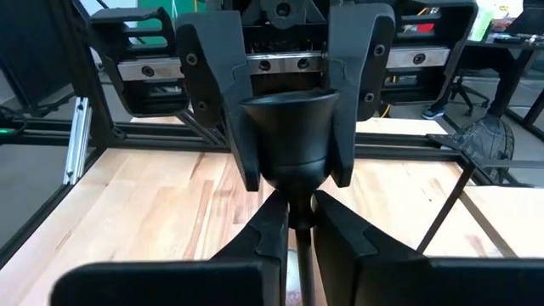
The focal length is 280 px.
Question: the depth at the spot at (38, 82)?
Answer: Roughly 98.4 in

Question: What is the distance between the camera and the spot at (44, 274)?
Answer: Roughly 13.2 in

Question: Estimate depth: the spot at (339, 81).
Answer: Roughly 4.3 in

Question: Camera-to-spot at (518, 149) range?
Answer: Roughly 88.7 in

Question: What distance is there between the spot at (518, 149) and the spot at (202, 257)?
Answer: Roughly 111.2 in

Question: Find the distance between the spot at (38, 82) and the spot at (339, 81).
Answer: Roughly 130.6 in

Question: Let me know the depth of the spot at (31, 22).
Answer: Roughly 93.4 in

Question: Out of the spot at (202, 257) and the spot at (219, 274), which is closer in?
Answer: The spot at (219, 274)

